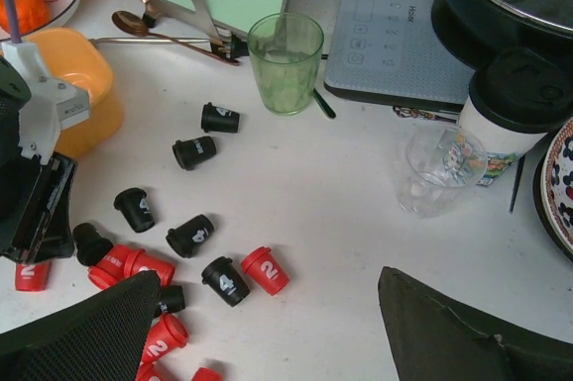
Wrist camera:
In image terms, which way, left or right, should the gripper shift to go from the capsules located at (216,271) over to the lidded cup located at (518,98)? right
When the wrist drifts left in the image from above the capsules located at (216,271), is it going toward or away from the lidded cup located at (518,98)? away from
